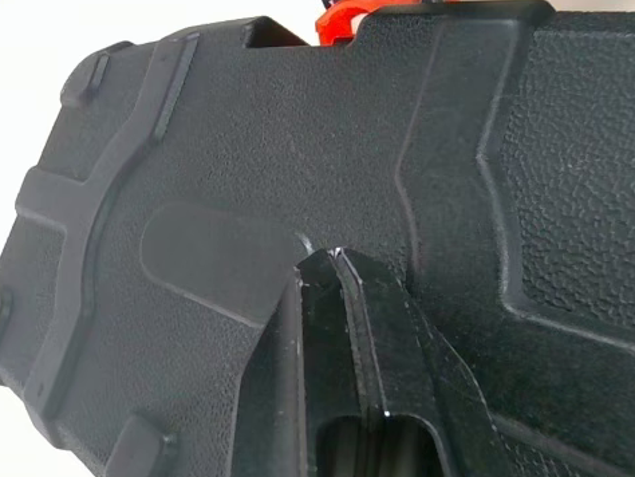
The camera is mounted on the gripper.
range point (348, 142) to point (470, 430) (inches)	3.0
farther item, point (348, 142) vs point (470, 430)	point (348, 142)
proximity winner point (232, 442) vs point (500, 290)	point (232, 442)
